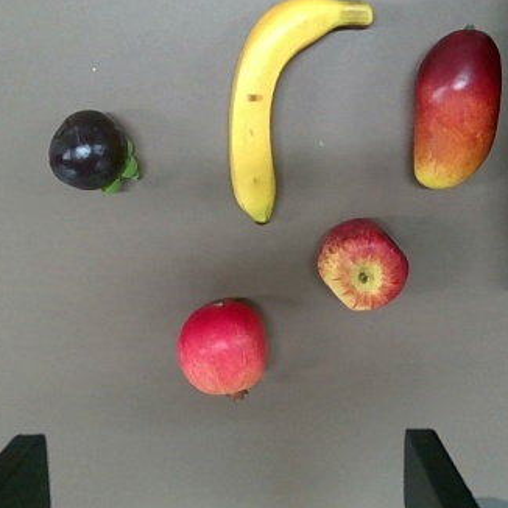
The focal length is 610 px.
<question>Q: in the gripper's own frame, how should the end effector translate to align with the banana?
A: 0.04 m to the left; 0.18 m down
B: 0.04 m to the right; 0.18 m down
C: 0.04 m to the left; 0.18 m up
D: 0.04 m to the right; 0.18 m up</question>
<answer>D</answer>
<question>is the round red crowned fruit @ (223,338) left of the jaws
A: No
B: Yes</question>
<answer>B</answer>
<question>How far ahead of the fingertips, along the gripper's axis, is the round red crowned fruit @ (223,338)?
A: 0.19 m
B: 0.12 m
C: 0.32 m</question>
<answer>C</answer>
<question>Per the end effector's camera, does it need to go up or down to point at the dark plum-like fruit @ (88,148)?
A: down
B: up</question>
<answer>B</answer>
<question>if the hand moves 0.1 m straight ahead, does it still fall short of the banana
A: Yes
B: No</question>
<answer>A</answer>
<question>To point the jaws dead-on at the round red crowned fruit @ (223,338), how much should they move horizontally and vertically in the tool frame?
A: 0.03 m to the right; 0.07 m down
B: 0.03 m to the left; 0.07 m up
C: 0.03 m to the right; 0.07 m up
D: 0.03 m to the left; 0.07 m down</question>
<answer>D</answer>
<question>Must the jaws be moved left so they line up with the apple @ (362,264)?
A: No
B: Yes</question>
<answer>A</answer>
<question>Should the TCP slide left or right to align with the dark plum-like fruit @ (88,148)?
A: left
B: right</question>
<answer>A</answer>
